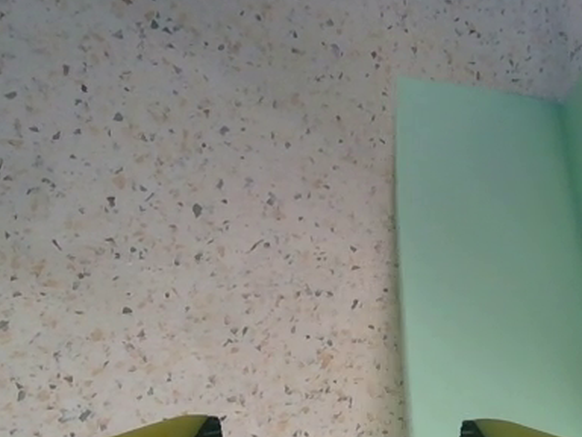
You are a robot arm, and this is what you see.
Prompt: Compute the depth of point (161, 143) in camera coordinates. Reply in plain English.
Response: About 0.197 m from the camera.

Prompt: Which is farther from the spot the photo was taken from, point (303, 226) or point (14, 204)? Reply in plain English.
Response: point (303, 226)

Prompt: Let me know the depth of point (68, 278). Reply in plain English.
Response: Estimated at 0.187 m.

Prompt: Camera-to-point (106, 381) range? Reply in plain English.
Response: I'd estimate 0.194 m.

